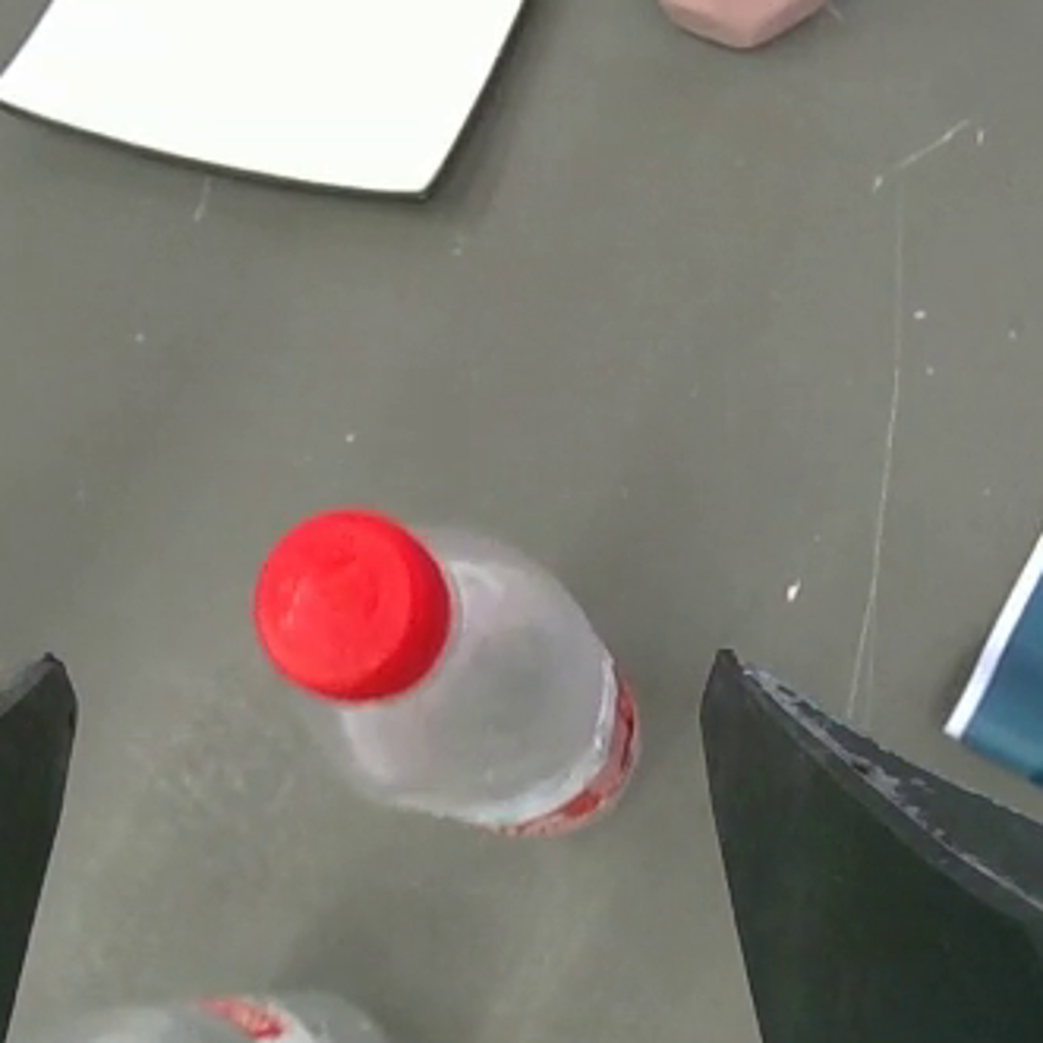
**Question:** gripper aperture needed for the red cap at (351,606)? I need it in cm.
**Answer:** 3.2 centimetres

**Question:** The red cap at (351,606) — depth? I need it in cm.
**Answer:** 20.0 centimetres

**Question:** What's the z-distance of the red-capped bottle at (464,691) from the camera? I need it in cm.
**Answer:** 23.2 centimetres

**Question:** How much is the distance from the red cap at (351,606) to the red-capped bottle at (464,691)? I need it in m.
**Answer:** 0.041 metres

